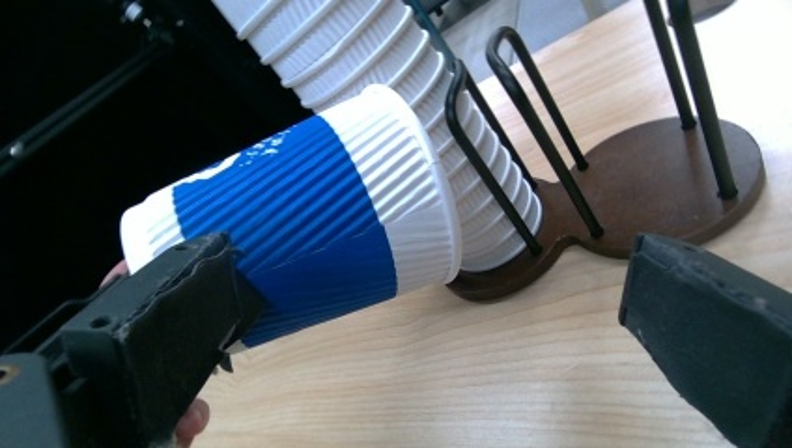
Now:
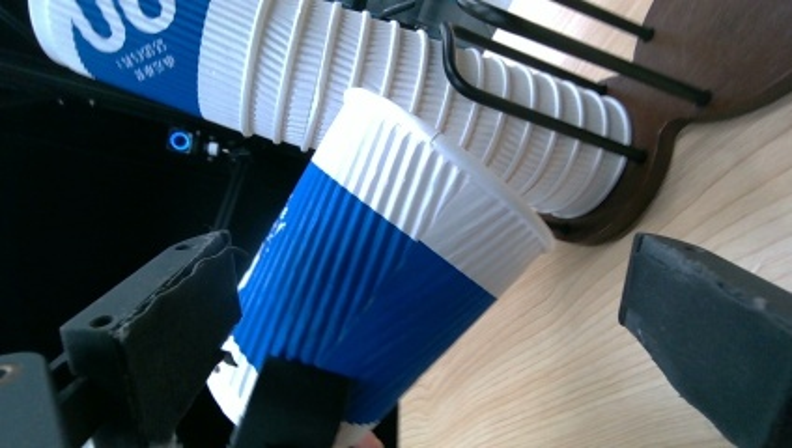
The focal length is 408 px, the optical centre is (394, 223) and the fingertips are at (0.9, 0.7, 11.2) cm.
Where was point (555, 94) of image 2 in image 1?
[507, 167]
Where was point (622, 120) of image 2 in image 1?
[537, 216]
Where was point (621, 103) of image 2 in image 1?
[541, 203]
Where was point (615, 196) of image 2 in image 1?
[504, 270]
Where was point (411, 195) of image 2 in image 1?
[397, 190]
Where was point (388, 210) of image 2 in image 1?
[374, 191]
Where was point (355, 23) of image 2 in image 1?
[398, 12]
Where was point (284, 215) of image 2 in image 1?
[277, 144]
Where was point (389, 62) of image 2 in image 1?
[407, 64]
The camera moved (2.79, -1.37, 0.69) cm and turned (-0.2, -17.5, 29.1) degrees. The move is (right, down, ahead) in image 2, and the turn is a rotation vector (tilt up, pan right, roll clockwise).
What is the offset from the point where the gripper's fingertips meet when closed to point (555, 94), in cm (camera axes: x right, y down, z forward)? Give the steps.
Match in image 1: (507, 167)
Lens distortion: small
Without the rotation = (507, 167) rotated by (0.2, 17.5, -29.1) degrees = (602, 70)
Shift in x = 602 - 555 = 47 px
Pixels from centre = 602 - 394 = 208 px
Depth = (focal length * move right - pixels from centre * move ahead) / shift = (408 * 2.79 - 208 * 0.69) / 47 = (1138.32 - 143.52) / 47 = 994.8 / 47 = 21.2 cm
Right of the camera = (x - centre x) * depth / focal length = (555 - 394) * 21.2 / 408 = 8.4 cm
Down from the camera = (y - centre y) * depth / focal length = (94 - 223) * 21.2 / 408 = -6.7 cm
From the fingertips = (right, down, depth) - fingertips = (8.4, -6.7, 21.2) - (0.9, 0.7, 11.2) = (7.5, -7.4, 10.0) cm
Would the fingertips close on that exact spot? no
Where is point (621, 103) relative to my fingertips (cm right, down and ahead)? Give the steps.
Match in image 1: (541, 203)
Lens distortion: small
Without the rotation = (541, 203) rotated by (0.2, 17.5, -29.1) degrees = (663, 83)
Shift in x = 663 - 621 = 42 px
Pixels from centre = 663 - 394 = 269 px
Depth = (focal length * move right - pixels from centre * move ahead) / shift = (408 * 2.79 - 269 * 0.69) / 42 = (1138.32 - 185.61) / 42 = 952.71 / 42 = 22.7 cm
Right of the camera = (x - centre x) * depth / focal length = (621 - 394) * 22.7 / 408 = 12.6 cm
Down from the camera = (y - centre y) * depth / focal length = (103 - 223) * 22.7 / 408 = -6.7 cm
From the fingertips = (right, down, depth) - fingertips = (12.6, -6.7, 22.7) - (0.9, 0.7, 11.2) = (11.7, -7.4, 11.5) cm
Would the fingertips close on that exact spot? no
